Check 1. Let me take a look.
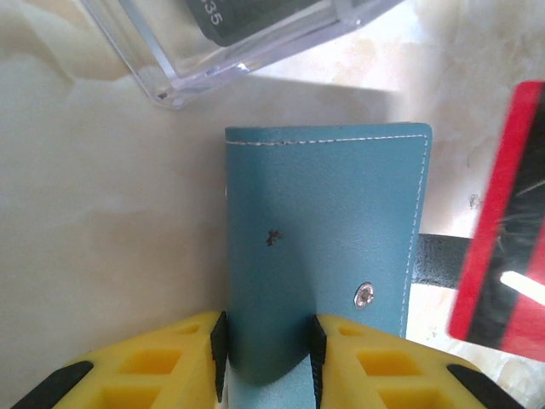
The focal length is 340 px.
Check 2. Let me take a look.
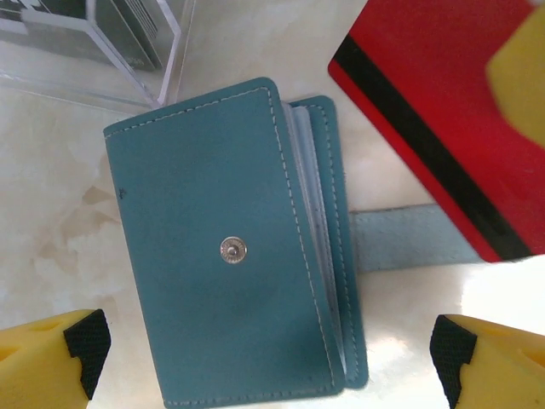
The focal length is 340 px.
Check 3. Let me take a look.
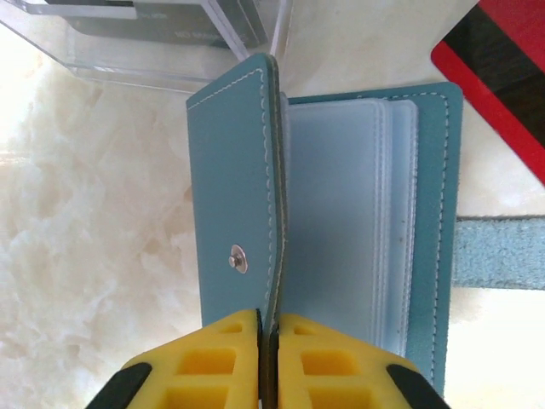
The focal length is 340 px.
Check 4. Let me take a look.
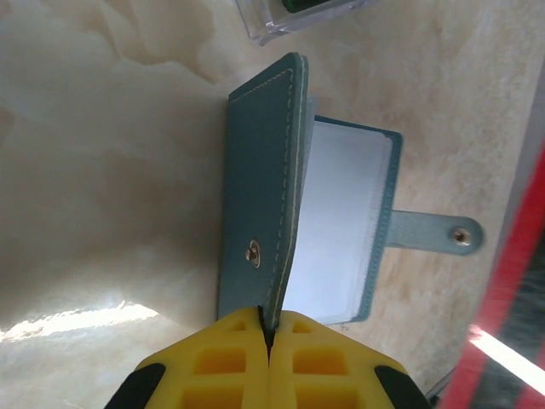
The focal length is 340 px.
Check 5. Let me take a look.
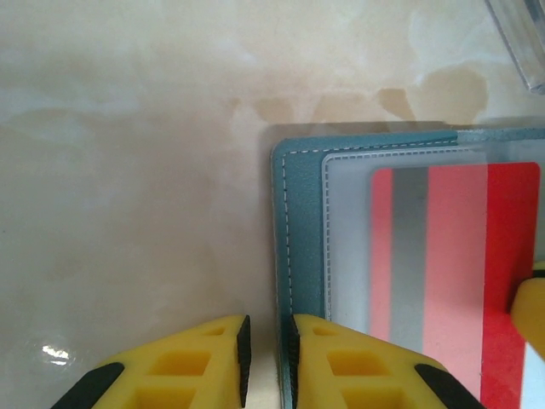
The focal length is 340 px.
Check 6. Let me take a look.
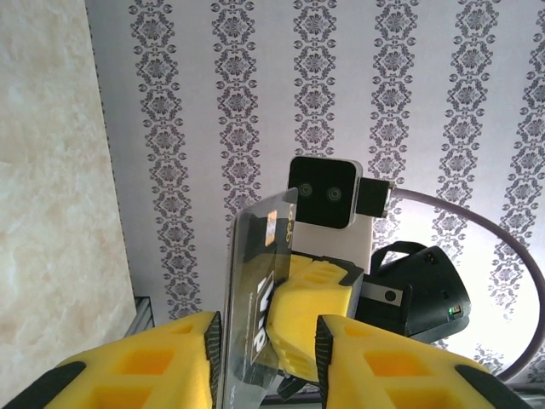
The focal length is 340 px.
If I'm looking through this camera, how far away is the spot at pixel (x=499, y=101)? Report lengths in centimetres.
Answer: 59.6 cm.
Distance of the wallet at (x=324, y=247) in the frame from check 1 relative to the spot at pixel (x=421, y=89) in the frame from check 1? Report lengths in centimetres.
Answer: 7.5 cm.
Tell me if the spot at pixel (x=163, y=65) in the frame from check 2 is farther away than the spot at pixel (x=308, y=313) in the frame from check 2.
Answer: Yes.
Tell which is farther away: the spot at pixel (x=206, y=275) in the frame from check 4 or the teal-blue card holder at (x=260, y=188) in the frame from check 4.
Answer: The spot at pixel (x=206, y=275) in the frame from check 4.
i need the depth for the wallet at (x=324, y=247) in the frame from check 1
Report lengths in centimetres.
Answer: 8.7 cm.
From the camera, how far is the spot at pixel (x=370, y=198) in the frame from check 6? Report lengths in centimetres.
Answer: 20.3 cm.
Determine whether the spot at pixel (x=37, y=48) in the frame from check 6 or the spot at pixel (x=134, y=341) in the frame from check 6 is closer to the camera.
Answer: The spot at pixel (x=134, y=341) in the frame from check 6.
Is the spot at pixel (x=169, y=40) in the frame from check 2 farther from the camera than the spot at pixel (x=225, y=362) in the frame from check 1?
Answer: Yes.
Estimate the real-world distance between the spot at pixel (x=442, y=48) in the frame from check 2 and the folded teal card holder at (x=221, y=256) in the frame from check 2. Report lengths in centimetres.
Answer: 8.7 cm.
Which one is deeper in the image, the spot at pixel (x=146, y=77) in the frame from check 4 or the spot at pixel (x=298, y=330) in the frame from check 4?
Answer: The spot at pixel (x=146, y=77) in the frame from check 4.
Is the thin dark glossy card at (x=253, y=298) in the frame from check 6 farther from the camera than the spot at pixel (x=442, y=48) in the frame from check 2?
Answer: Yes.
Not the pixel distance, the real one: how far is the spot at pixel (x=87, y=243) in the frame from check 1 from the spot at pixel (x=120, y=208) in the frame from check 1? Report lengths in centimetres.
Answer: 1.1 cm.
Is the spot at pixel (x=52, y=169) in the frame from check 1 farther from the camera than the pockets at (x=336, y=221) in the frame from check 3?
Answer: No.
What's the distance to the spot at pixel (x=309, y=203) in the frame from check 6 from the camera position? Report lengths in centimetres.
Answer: 20.7 cm.
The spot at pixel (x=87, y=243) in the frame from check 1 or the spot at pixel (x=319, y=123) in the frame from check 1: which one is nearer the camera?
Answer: The spot at pixel (x=87, y=243) in the frame from check 1.
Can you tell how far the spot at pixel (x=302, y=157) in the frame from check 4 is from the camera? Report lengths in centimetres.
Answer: 8.0 cm.
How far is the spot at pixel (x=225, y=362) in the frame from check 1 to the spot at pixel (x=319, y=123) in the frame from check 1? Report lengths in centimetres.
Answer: 7.4 cm.
